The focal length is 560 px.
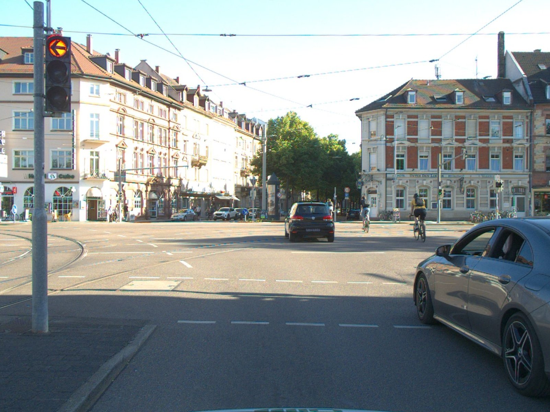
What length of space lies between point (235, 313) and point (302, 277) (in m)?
3.89

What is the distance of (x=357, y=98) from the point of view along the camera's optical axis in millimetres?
22655

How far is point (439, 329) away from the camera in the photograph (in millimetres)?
6988

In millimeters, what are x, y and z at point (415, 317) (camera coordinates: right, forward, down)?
(1923, 7658, 1455)

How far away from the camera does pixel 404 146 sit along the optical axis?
58.0m

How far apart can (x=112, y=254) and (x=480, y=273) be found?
1178 centimetres

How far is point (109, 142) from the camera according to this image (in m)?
58.3

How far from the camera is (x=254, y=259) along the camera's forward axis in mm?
14511

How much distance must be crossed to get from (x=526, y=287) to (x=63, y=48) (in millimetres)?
5180

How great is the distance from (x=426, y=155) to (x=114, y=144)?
33.3 metres

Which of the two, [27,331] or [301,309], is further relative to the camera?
[301,309]

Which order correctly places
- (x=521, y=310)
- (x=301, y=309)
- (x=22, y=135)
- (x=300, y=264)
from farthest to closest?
(x=22, y=135) → (x=300, y=264) → (x=301, y=309) → (x=521, y=310)

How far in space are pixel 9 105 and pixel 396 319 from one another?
5821 cm

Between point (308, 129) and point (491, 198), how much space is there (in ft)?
76.4

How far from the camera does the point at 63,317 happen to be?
7.02m

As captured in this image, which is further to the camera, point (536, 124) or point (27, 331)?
point (536, 124)

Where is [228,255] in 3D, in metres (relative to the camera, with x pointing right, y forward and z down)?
(-1.28, 15.26, 1.31)

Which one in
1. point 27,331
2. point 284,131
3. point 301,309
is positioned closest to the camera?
point 27,331

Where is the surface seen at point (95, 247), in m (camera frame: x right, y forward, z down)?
(-5.84, 17.98, 1.30)

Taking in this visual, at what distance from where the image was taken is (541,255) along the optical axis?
4.76 m

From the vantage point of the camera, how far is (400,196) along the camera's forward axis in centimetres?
5836

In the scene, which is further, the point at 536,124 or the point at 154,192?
the point at 154,192

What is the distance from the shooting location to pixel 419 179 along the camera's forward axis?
58.1 meters
